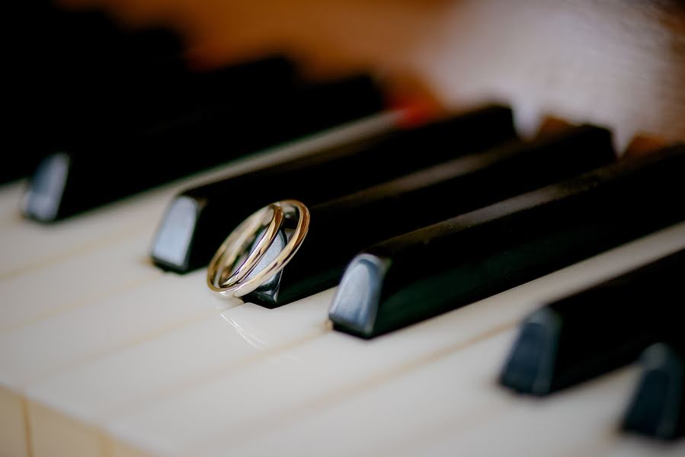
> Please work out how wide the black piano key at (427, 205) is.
Probably around 9 millimeters.
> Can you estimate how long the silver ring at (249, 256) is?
I'd guess 21 millimeters.
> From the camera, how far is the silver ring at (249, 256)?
The depth is 247 millimeters.
